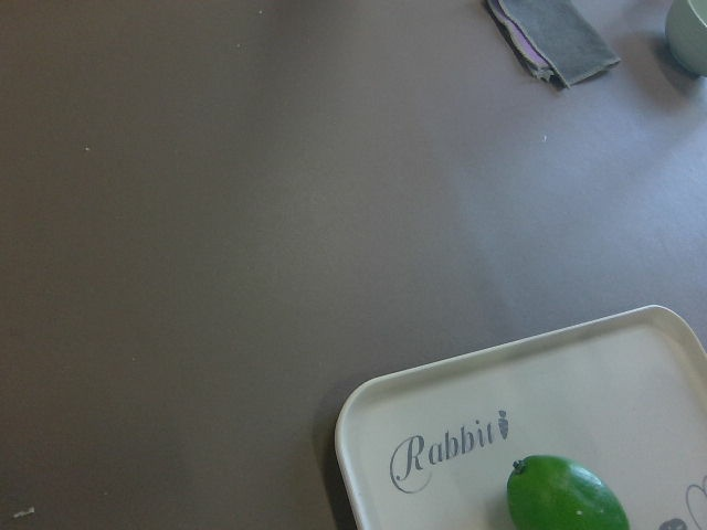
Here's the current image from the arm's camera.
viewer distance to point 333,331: 30.5 centimetres
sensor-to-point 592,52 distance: 54.4 centimetres
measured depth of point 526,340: 33.7 centimetres
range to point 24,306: 25.3 centimetres
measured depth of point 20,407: 23.4 centimetres
